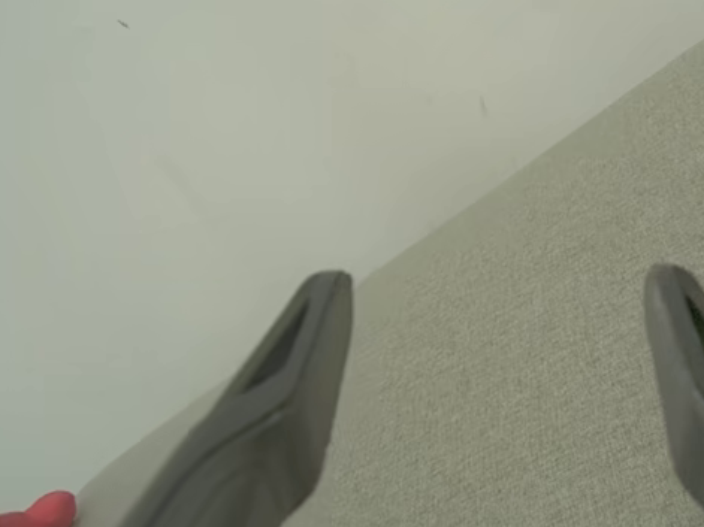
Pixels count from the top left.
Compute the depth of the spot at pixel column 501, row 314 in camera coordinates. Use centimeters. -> Approx. 33.5 centimeters.
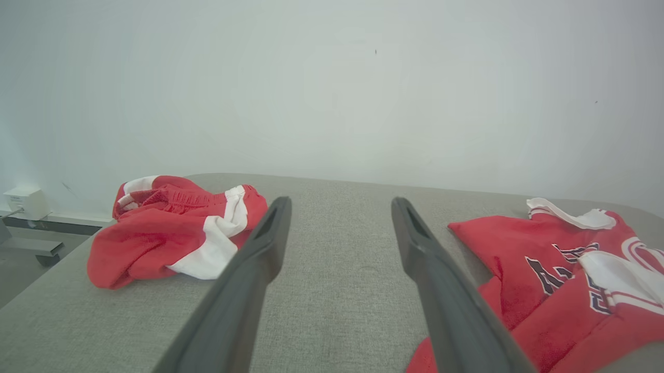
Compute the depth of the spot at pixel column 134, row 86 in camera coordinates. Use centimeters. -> Approx. 58.5 centimeters.
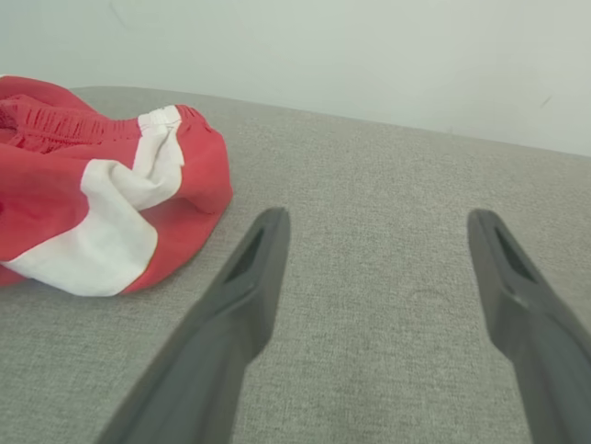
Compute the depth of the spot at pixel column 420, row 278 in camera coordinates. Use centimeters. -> Approx. 24.3 centimeters.
